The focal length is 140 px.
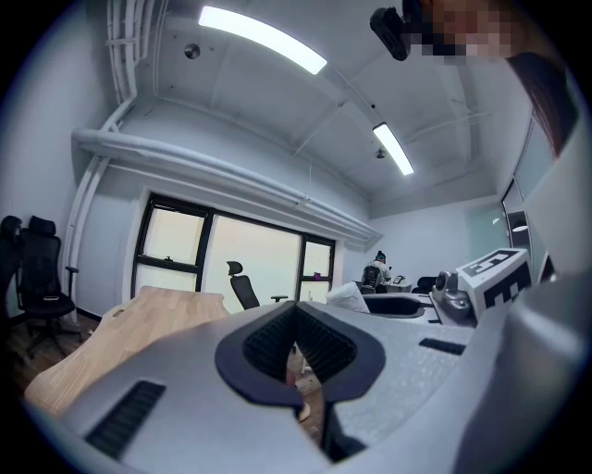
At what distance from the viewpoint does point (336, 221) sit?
2470mm

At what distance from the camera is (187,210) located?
1608mm

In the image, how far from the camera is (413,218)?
8.485ft

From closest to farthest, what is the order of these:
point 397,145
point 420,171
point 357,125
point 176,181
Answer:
point 176,181 < point 397,145 < point 357,125 < point 420,171

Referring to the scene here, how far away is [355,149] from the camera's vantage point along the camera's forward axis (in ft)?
7.291

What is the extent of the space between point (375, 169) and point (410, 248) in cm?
188.0

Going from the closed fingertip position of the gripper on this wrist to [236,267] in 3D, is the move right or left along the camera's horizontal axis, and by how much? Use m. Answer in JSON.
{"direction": "left", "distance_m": 0.767}

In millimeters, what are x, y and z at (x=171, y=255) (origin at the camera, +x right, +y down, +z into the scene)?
(-1636, 255, 1473)

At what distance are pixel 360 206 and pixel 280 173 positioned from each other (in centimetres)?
226.5

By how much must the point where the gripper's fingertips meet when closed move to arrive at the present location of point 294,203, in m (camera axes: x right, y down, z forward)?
(-0.027, -0.509, 1.812)

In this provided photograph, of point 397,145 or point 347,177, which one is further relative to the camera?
point 347,177

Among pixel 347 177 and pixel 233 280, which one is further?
pixel 347 177

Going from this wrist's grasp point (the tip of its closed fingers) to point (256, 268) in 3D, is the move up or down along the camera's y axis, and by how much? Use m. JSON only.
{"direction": "down", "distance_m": 0.464}

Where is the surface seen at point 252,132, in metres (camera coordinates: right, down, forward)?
(-0.676, -1.587, 1.816)

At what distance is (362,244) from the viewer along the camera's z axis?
3.380 metres

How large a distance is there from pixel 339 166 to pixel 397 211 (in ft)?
5.842

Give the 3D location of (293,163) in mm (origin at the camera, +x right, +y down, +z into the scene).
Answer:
(-39, -1232, 2220)

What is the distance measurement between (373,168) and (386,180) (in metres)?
0.602

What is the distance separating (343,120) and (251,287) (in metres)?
2.817

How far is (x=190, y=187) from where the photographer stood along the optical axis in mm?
1421

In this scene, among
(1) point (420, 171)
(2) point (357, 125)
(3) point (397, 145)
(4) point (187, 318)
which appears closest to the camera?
(4) point (187, 318)

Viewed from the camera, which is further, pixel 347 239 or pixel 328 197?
pixel 347 239

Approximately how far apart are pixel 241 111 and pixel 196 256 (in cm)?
222.7

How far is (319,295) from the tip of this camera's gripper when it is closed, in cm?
301.9

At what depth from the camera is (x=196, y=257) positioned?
165.0cm

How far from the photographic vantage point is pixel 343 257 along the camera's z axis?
9.562ft

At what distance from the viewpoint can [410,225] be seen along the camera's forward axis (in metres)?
2.622
